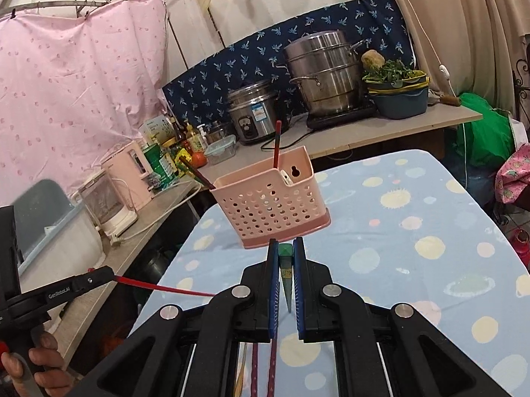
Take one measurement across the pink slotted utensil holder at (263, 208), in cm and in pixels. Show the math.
Physical size ≈ 17.9 cm
Edge pixels: (228, 219), (317, 183)
Apparent size = √((317 - 228)² + (219 - 183)²) = 96 px
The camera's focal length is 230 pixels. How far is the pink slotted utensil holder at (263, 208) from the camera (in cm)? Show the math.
Depth = focal length × physical size / apparent size = 230 × 17.9 / 96 = 42.9 cm
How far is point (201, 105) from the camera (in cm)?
126.6
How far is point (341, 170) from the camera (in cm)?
60.0
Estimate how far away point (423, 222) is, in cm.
33.0
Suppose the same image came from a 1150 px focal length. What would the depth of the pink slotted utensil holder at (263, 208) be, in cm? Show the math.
Depth = focal length × physical size / apparent size = 1150 × 17.9 / 96 = 214.4 cm
